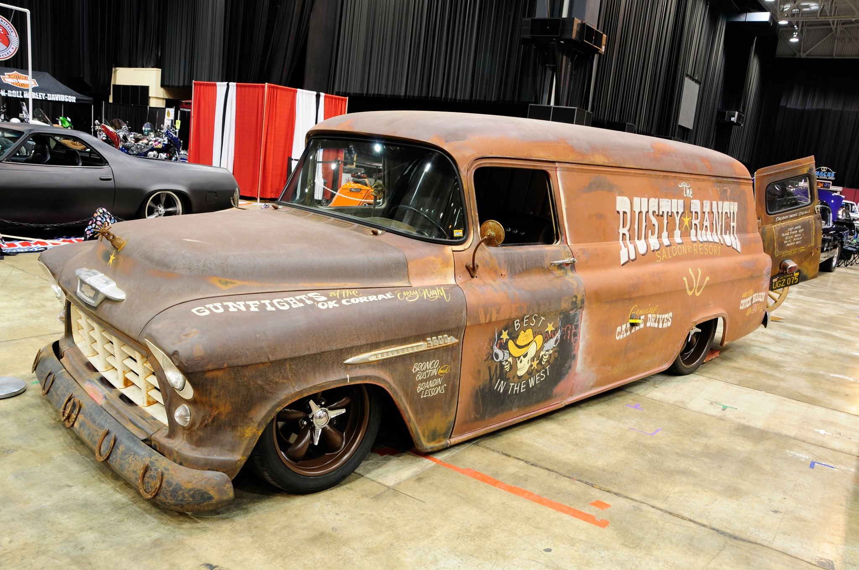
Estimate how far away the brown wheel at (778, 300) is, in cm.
758.6
